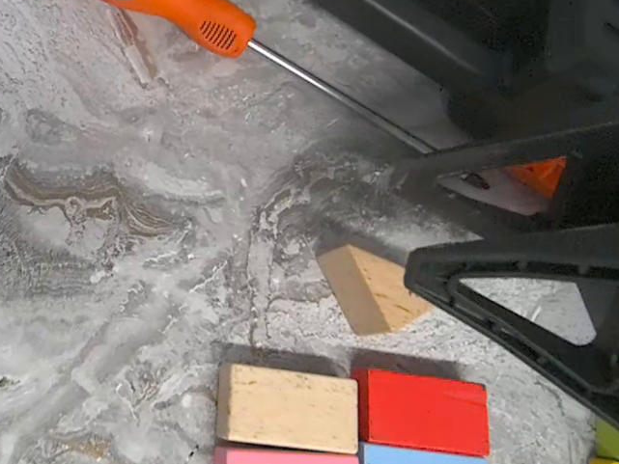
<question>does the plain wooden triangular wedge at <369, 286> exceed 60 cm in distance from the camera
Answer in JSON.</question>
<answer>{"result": false}</answer>
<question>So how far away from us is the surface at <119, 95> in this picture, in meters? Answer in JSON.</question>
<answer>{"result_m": 0.297}</answer>
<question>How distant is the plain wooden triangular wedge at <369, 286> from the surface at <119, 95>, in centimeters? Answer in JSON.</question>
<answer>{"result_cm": 14.1}</answer>
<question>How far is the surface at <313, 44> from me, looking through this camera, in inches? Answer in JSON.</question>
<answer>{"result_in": 14.0}</answer>
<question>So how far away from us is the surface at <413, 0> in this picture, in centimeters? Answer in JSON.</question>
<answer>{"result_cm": 32.9}</answer>
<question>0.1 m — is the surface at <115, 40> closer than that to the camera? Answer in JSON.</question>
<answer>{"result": false}</answer>
